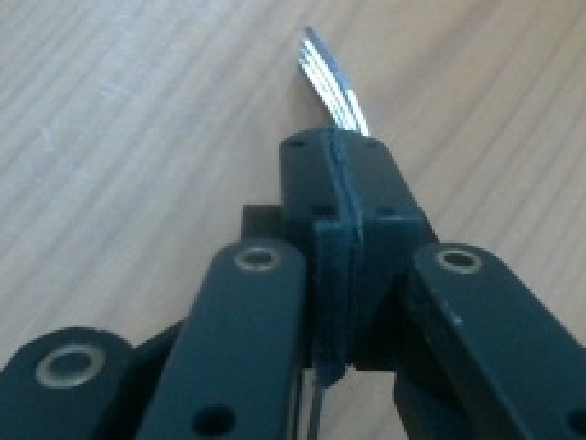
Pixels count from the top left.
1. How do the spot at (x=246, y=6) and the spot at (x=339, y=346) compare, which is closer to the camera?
The spot at (x=339, y=346)
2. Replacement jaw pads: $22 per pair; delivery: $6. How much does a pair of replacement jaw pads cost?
$22 per pair
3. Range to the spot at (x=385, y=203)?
8.7 centimetres
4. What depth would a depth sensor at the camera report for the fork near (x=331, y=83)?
13.0 centimetres
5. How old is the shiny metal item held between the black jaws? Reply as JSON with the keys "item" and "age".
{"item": "shiny metal item", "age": "cannot tell from the photo"}
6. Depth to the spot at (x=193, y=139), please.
12.3 centimetres
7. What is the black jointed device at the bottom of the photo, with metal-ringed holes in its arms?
It is a robotic or hand-held gripper.
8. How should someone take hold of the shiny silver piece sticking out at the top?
Gently, keeping clear of its tip.
